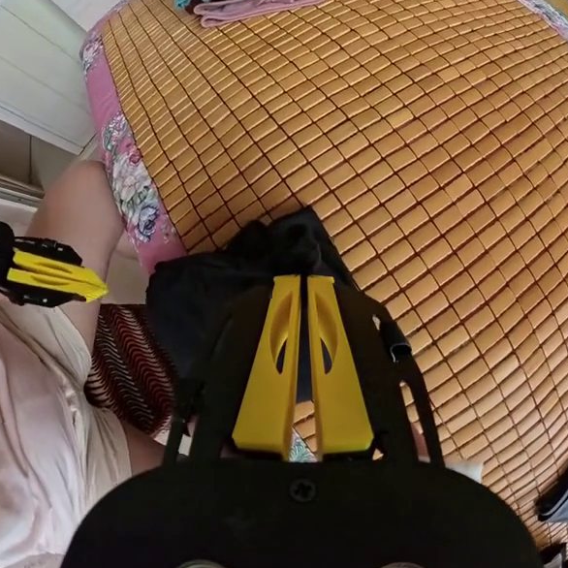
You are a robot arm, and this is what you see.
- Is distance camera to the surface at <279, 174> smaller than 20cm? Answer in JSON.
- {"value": false}
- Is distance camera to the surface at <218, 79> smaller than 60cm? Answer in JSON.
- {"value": true}
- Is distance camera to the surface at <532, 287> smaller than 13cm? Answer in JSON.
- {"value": false}
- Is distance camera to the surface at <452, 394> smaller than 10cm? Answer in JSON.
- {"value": false}
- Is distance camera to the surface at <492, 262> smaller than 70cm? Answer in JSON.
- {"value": true}
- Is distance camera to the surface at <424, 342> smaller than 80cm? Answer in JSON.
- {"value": true}
